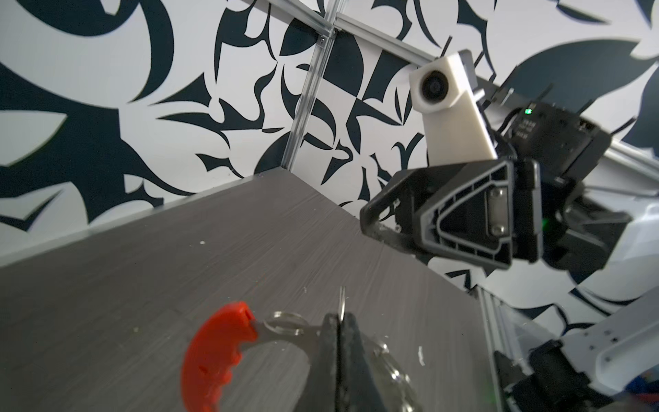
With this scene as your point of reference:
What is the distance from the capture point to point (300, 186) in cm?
74.3

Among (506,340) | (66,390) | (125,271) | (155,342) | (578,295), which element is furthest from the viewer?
(578,295)

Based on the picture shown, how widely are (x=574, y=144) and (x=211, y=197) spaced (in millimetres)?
607

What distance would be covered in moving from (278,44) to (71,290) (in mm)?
562

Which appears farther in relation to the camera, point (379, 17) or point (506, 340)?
point (379, 17)

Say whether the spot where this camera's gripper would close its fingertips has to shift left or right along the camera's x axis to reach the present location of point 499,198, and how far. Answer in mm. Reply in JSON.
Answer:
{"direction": "right", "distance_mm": 101}

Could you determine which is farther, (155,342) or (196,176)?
(196,176)

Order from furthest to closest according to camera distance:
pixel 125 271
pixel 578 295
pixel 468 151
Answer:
1. pixel 578 295
2. pixel 125 271
3. pixel 468 151

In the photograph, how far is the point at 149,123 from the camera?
0.399 m

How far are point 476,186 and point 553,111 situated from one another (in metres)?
0.123

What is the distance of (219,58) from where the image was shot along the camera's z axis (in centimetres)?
44.9

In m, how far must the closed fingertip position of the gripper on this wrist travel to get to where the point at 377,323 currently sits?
0.409

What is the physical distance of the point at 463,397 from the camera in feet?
1.320

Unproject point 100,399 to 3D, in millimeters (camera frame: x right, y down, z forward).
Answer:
(-247, 197, 240)

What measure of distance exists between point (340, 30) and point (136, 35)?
49.0cm

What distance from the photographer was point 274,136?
72.7 cm

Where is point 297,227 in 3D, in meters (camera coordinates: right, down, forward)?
(-0.103, 0.071, 0.583)

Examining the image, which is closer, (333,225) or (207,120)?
(207,120)

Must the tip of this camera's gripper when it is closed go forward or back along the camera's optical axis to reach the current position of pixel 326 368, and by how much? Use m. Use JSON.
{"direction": "back", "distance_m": 0.031}

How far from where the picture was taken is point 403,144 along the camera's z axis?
677mm

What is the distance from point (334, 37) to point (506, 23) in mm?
425

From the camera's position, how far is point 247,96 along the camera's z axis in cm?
55.6

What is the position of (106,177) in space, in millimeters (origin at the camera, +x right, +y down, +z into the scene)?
(-383, -30, 380)

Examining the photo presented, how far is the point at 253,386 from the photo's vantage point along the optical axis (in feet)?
0.977

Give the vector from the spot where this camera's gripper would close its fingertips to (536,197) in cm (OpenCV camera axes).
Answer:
(13.0, -5.0, 5.6)

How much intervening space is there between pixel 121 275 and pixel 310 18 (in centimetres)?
61.3

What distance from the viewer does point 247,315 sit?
113 millimetres
